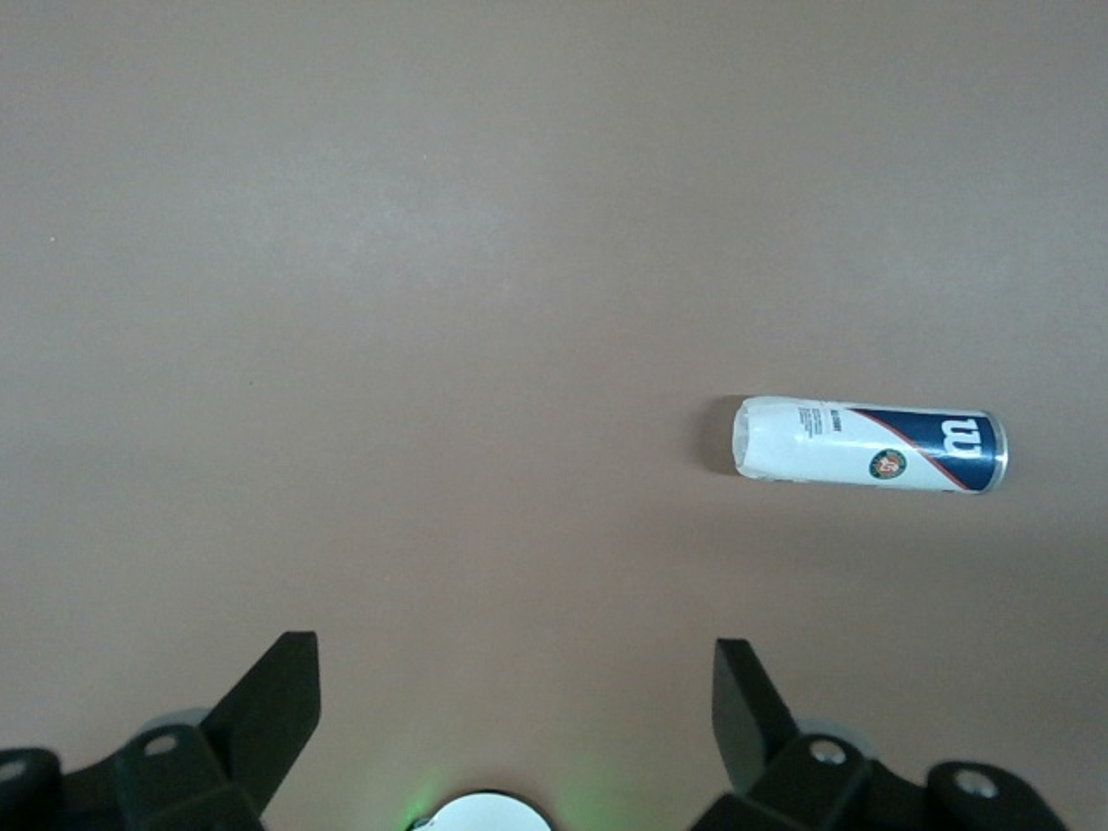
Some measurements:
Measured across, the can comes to 2.6 inches.
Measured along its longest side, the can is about 8.9 inches.
